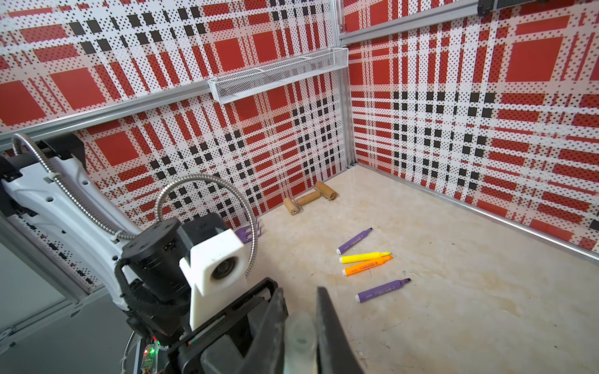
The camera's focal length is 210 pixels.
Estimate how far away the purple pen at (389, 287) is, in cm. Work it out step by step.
Actual span ≈ 12.3 cm
Opposite edges: (356, 299), (410, 280)
Span in pixels = √((410 − 356)² + (299 − 280)²) = 57 px
Depth = focal length × actual span ÷ span in pixels = 210 × 12.3 ÷ 57 = 45.3 cm
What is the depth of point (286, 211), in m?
0.74
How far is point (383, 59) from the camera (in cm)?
66.2
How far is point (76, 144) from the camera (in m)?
0.28
